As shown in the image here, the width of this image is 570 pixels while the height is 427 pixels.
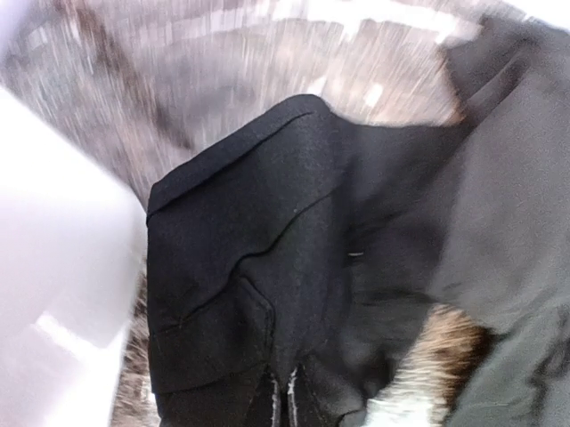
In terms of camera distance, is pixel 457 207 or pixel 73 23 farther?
pixel 73 23

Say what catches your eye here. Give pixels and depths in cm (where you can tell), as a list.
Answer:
- white bin [53,276]
- marble table [179,80]: 18.0 cm

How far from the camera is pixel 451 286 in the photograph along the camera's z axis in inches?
5.14

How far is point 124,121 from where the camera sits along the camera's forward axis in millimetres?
177

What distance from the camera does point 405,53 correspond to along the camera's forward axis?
18.1 cm

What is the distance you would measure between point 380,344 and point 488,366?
0.077 m

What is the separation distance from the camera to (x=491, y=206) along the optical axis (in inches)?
4.89

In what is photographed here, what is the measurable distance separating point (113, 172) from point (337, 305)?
154 millimetres

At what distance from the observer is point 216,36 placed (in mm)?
184

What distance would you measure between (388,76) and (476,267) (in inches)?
5.10

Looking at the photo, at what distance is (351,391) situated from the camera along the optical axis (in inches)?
5.80

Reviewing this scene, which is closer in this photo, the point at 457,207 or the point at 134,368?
the point at 457,207

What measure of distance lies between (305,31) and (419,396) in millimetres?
248

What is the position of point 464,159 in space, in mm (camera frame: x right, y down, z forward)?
(98, -29, 138)

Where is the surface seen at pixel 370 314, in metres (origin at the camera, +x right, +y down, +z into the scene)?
(0.050, 0.053, 0.153)

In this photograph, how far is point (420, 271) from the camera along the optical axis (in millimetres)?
140

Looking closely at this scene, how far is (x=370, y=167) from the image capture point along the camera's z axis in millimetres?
161
